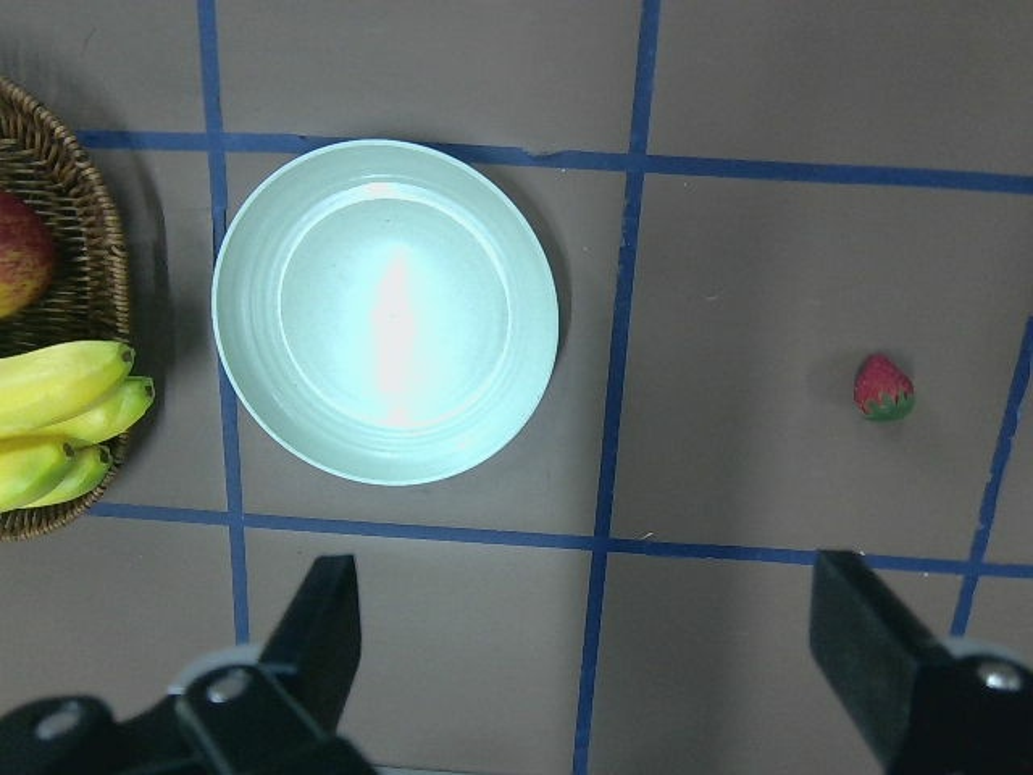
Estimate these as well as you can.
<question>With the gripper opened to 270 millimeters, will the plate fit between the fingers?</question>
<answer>yes</answer>
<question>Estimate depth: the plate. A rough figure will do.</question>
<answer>approximately 450 millimeters</answer>
